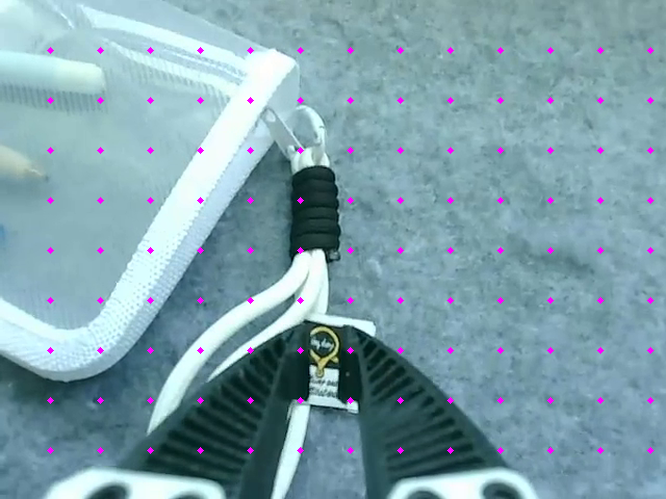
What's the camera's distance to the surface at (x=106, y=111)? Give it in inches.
Approximately 7.0 in.
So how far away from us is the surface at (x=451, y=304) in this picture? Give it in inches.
Approximately 6.5 in.
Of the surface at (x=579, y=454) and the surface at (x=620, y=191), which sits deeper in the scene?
The surface at (x=620, y=191).
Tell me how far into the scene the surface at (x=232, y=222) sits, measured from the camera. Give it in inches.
Approximately 6.6 in.
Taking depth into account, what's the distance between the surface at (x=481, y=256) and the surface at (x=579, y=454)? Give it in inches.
Approximately 2.8 in.
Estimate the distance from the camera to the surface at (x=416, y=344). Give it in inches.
Approximately 6.2 in.
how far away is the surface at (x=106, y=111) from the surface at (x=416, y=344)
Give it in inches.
Approximately 5.7 in.
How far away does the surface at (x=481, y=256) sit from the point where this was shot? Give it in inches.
Approximately 6.8 in.
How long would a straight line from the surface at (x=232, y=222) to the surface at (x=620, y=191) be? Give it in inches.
Approximately 6.0 in.
